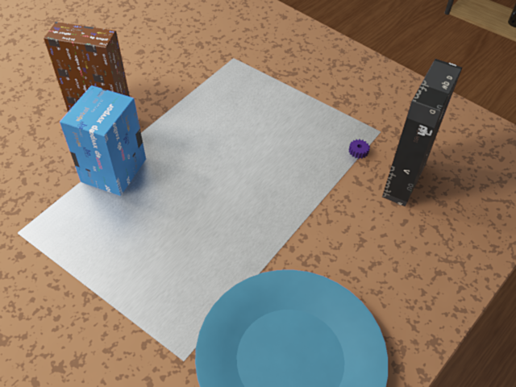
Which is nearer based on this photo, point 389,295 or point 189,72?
point 389,295

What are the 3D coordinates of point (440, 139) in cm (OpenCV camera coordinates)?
(28.2, -8.4, 87.8)

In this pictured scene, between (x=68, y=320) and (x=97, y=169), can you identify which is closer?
(x=68, y=320)

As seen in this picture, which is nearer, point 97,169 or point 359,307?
point 359,307

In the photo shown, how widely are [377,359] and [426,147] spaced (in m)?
0.261

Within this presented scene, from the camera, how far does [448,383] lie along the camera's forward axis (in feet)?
4.650

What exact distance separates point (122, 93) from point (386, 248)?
43.1cm

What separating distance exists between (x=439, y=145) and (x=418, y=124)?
207 mm

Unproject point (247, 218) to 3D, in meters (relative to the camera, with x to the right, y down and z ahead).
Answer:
(-0.014, 0.035, 0.775)

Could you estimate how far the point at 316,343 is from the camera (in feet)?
2.175

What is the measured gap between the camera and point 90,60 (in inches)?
30.01

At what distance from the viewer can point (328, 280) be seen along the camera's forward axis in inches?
27.43

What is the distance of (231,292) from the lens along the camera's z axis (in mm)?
685

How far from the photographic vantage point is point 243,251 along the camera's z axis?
0.743m

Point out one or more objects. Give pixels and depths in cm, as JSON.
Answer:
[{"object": "box", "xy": [421, 130], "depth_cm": 68.5}]

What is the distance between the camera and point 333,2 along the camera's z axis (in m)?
2.436

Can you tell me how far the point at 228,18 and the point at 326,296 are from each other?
60.1cm

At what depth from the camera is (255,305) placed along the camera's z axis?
68.6 cm
